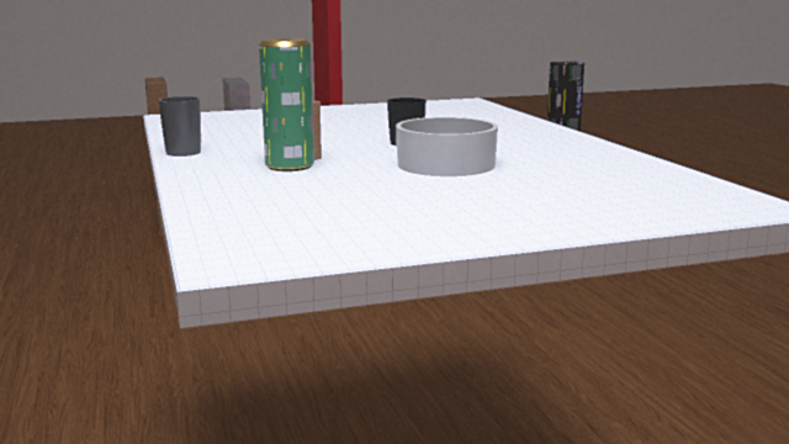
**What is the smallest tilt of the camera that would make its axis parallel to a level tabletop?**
17°.

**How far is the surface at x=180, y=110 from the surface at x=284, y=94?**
15.4 centimetres.

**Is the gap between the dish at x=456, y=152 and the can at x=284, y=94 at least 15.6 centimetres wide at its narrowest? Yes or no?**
No.

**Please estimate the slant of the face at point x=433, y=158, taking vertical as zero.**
2°.

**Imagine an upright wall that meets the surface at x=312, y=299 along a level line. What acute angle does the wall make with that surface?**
0°.

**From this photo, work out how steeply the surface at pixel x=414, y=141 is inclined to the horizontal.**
89°.

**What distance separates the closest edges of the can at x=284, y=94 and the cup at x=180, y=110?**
10.4 centimetres.

